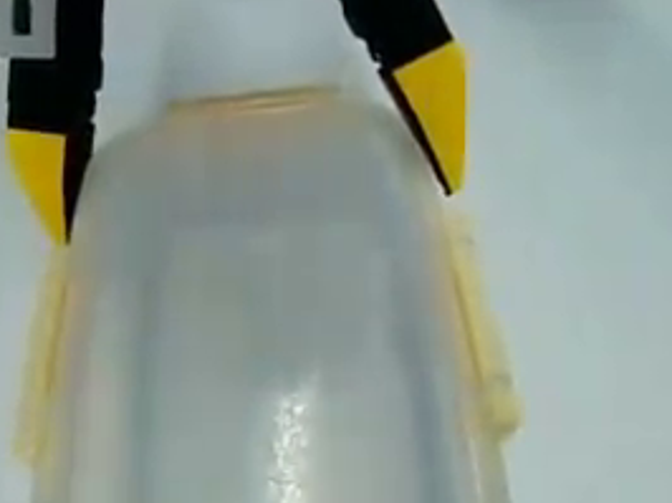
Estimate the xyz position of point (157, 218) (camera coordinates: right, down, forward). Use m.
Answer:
(-0.066, -0.013, 0.193)

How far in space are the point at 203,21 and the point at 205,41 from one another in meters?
0.032

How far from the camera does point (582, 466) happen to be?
0.173 m

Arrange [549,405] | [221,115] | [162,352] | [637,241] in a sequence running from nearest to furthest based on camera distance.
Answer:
[162,352] → [549,405] → [221,115] → [637,241]

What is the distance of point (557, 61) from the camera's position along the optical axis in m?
0.335

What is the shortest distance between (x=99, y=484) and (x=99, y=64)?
0.409 feet

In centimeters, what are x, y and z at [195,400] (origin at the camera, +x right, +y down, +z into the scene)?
(-4.3, 4.6, 15.6)

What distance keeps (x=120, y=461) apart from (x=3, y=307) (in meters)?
0.118

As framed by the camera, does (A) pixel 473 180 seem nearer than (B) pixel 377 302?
No

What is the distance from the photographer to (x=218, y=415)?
0.500 feet

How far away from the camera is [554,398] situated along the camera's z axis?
0.190 meters

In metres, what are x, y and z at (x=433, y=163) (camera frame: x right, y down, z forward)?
(0.030, -0.027, 0.159)

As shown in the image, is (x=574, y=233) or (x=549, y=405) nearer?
(x=549, y=405)

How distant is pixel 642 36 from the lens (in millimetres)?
381

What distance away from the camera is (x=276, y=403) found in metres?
0.155

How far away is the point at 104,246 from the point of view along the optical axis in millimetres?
184

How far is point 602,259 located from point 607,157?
0.078m

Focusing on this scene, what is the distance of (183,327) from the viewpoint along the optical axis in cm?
17.1

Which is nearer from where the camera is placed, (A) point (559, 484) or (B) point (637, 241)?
(A) point (559, 484)

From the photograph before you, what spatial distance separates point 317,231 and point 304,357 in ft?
0.160

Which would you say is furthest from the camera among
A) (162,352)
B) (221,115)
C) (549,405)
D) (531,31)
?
(531,31)

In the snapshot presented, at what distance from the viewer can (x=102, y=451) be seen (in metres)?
0.141

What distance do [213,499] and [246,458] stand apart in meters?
0.015
